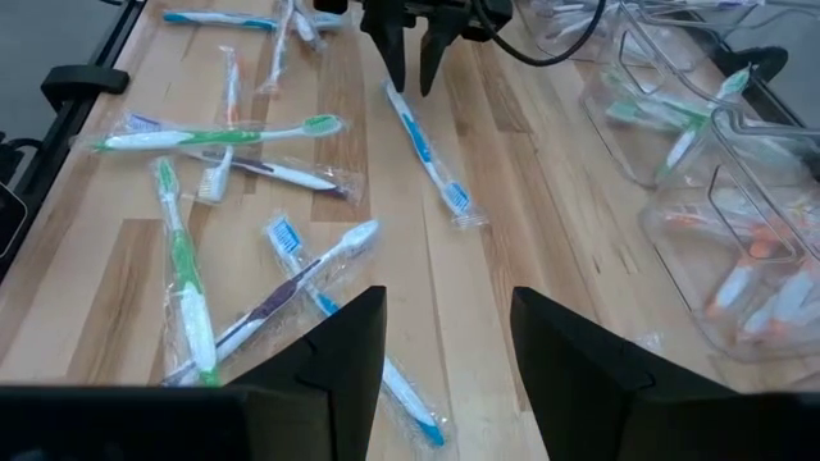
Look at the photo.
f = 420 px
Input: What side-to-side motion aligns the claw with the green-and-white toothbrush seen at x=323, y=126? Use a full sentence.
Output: Measured sideways from the fingers, the position of the green-and-white toothbrush seen at x=323, y=126 is 89 mm to the left.
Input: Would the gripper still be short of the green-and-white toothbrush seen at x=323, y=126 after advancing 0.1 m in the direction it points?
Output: yes
